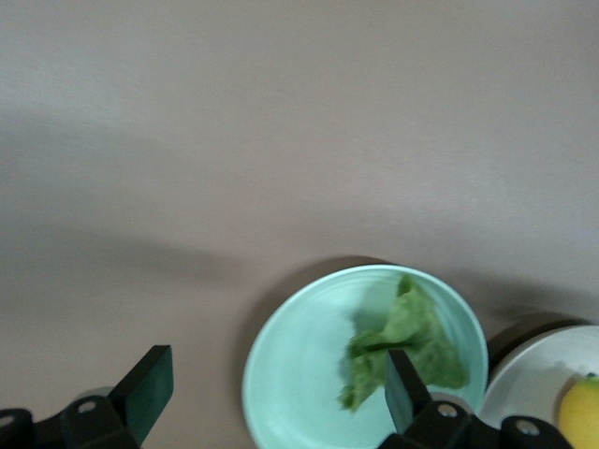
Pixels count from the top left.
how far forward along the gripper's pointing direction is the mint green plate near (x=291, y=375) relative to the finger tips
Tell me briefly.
Estimated 12.0 cm.

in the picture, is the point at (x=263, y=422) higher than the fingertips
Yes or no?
No.

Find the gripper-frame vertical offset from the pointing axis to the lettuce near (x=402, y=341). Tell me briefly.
It's 3.8 cm down.

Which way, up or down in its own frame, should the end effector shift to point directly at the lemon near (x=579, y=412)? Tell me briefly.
Move down.

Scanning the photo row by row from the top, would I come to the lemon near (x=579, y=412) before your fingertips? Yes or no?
No.

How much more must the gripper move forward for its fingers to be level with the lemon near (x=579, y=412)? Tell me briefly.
12.4 cm or so.

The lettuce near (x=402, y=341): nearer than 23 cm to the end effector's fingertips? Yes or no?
yes

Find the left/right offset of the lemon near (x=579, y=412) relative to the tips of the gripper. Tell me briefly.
23.8 cm right, more or less.

